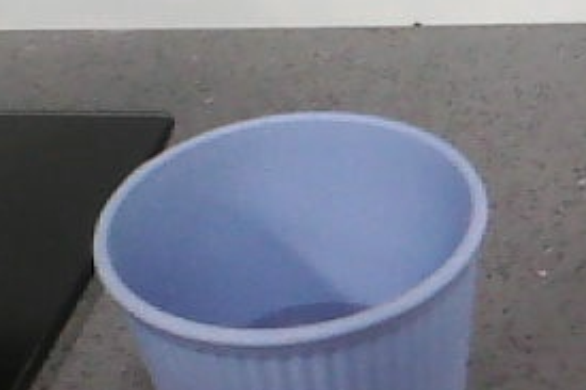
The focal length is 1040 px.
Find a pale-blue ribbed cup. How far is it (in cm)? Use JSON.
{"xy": [288, 256], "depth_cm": 27.0}
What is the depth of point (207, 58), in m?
0.53
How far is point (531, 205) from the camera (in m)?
0.41
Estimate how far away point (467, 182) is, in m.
0.23
